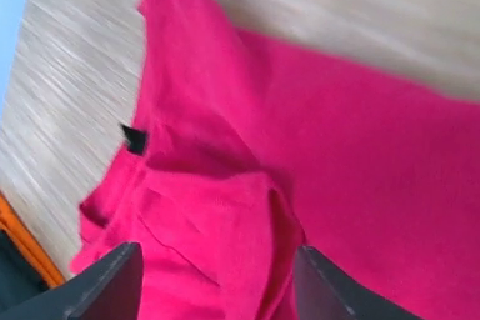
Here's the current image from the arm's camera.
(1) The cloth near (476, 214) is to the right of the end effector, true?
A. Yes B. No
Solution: A
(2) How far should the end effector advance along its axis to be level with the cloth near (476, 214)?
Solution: 0.9 in.
